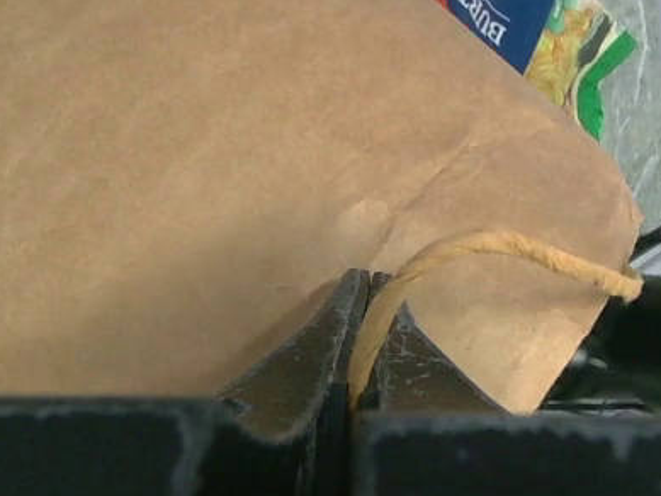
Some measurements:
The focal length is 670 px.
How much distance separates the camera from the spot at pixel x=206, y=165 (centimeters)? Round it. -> The image puts the spot at pixel x=206, y=165 at a depth of 17 cm.
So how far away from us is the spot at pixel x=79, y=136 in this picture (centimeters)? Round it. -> The spot at pixel x=79, y=136 is at a depth of 17 cm.
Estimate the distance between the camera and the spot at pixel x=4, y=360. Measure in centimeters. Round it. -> From the lens, the spot at pixel x=4, y=360 is about 15 cm away.
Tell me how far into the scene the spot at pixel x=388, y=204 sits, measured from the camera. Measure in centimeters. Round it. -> From the lens, the spot at pixel x=388, y=204 is about 17 cm away.
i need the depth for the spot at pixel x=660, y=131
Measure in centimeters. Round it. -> The camera sees the spot at pixel x=660, y=131 at a depth of 75 cm.
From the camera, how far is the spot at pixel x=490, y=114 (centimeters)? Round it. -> The range from the camera to the spot at pixel x=490, y=114 is 19 cm.
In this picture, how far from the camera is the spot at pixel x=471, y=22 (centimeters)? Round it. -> The depth of the spot at pixel x=471, y=22 is 52 cm.
